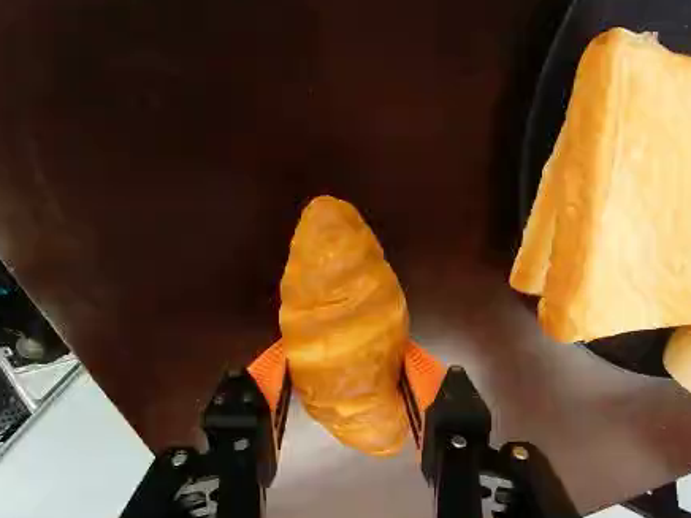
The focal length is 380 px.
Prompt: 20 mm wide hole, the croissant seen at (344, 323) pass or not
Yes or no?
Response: no

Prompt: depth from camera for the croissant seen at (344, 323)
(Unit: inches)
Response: Around 6.4 in.

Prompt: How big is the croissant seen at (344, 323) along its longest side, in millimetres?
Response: 110 mm or so.

